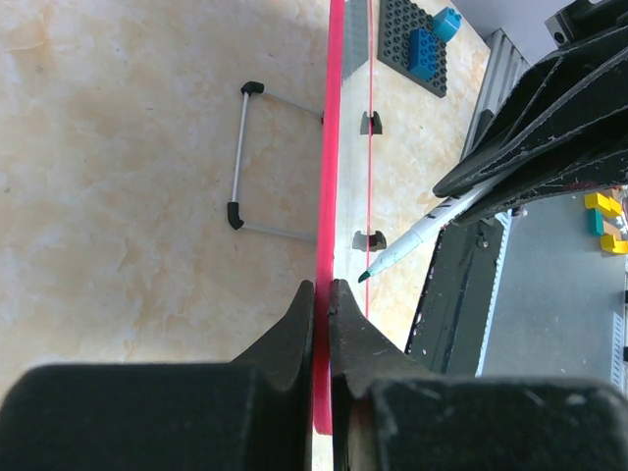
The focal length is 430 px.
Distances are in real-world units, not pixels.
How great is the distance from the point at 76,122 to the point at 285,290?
0.752 feet

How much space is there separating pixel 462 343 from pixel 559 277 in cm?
29.5

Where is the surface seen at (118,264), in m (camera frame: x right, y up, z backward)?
(-0.154, -0.023, -0.336)

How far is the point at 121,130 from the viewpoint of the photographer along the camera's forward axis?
360 millimetres

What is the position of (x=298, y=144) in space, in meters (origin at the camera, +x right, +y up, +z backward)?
(-0.016, 0.099, -0.462)

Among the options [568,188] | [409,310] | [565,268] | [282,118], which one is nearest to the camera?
[568,188]

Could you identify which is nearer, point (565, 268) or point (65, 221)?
point (65, 221)

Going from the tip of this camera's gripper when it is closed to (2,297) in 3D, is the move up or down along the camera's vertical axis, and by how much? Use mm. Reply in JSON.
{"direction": "down", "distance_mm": 23}

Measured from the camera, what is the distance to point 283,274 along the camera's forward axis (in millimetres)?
417

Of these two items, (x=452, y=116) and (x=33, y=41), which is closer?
(x=33, y=41)

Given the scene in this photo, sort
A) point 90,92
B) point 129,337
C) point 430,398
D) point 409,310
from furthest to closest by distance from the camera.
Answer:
point 409,310, point 90,92, point 129,337, point 430,398

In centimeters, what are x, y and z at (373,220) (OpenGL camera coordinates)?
(7.0, 1.8, -50.1)

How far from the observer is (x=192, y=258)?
0.371m

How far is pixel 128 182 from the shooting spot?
35.4cm

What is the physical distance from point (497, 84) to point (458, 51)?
0.342ft

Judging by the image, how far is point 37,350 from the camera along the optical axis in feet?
0.971

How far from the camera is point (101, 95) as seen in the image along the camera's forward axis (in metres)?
0.357

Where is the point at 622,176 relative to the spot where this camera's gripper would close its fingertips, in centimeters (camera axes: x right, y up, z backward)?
(11.2, 4.2, -0.6)

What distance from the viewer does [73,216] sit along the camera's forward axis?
12.83 inches

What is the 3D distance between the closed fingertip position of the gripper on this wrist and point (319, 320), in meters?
0.046

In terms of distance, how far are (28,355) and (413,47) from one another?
0.566 m

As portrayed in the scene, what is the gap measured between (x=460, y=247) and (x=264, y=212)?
0.297 m

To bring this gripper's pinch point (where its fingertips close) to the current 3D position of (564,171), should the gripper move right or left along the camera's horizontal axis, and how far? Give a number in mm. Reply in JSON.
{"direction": "right", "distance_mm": 97}

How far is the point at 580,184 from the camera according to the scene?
0.544 ft

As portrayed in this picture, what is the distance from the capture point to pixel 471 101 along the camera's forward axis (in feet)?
2.227

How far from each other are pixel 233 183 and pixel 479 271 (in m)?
0.371

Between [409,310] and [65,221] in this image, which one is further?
[409,310]
